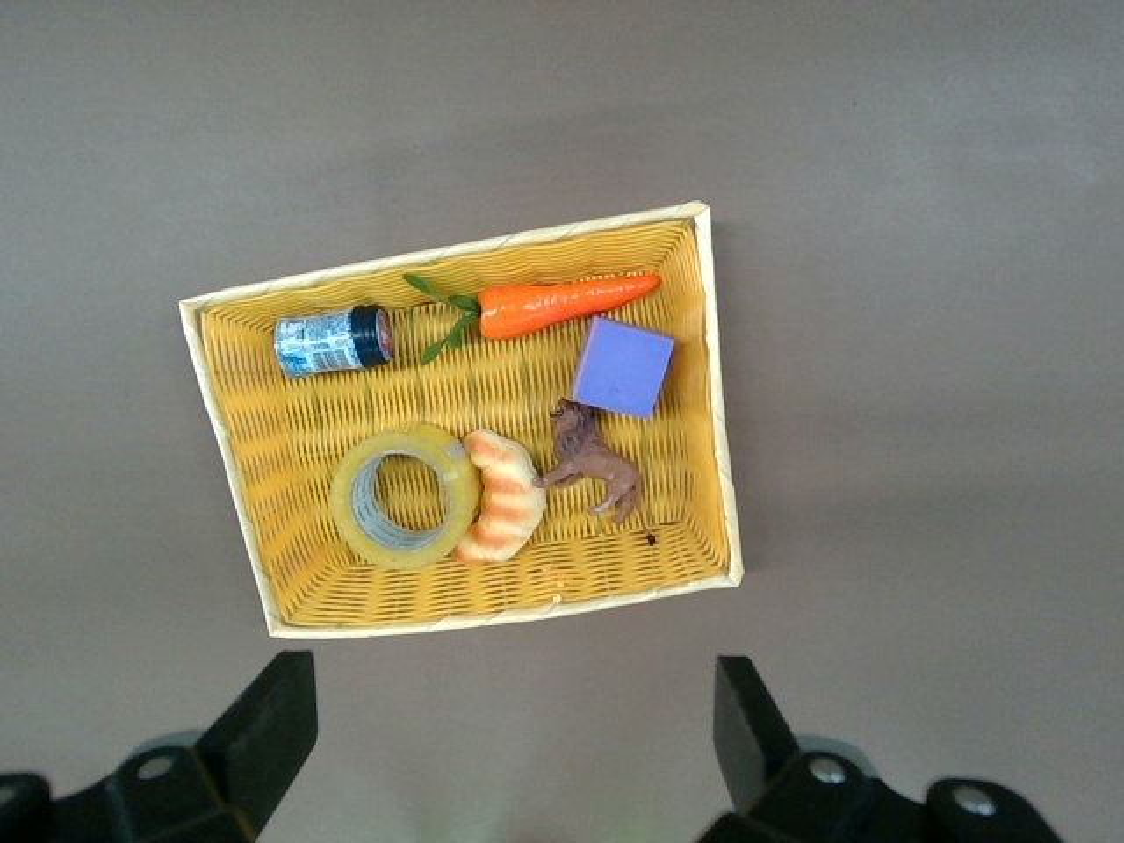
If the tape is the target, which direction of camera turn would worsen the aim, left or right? right
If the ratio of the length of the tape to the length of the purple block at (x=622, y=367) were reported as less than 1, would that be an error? yes
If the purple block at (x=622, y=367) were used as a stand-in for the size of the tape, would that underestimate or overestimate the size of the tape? underestimate
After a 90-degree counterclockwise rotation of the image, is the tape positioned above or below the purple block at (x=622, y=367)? below
